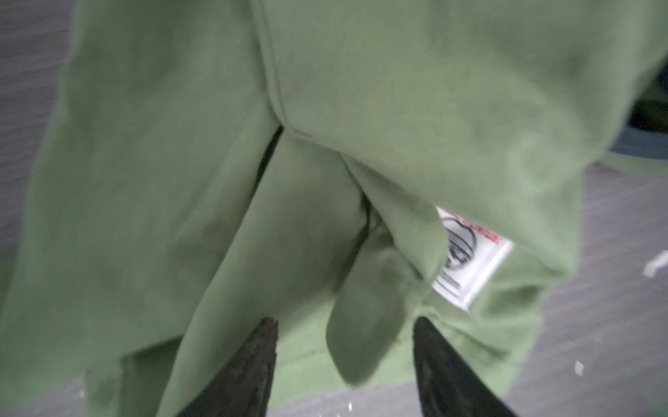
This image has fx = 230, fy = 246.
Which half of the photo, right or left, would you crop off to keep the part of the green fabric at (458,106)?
left
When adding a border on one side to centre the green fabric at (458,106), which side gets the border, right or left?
right
